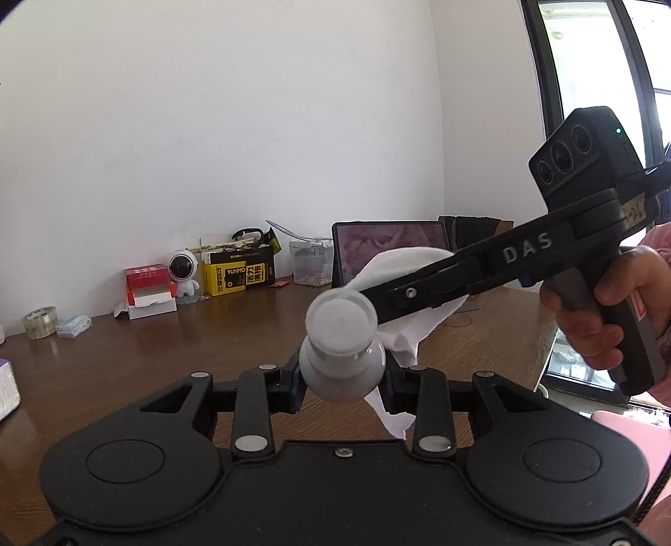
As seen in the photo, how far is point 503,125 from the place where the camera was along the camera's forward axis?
4.161 ft

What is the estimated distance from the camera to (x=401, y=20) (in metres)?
1.15

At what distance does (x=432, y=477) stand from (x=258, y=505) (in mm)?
33

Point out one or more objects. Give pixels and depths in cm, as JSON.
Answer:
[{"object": "tabletop", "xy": [176, 357], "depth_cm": 42.1}, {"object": "white container", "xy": [341, 353], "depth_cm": 9.4}]

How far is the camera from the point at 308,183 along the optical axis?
3.214 ft

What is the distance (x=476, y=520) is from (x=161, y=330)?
616 mm

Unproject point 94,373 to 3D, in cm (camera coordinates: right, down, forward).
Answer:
(-36.7, 14.2, 33.7)

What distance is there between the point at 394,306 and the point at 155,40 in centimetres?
92.2

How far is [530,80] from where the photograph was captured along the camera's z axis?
3.642 ft

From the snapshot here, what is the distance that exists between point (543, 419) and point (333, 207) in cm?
104.9

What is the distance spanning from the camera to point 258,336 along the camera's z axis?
51.6cm

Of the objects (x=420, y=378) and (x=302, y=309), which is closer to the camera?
(x=420, y=378)

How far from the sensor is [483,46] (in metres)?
1.20

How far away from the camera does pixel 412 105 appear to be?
1.28m

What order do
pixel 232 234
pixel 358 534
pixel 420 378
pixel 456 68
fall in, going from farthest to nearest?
1. pixel 456 68
2. pixel 232 234
3. pixel 420 378
4. pixel 358 534

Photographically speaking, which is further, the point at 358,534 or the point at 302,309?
the point at 302,309

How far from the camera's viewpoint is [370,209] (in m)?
1.20

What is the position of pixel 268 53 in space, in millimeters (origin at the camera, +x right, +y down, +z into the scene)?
(-236, -700, 777)
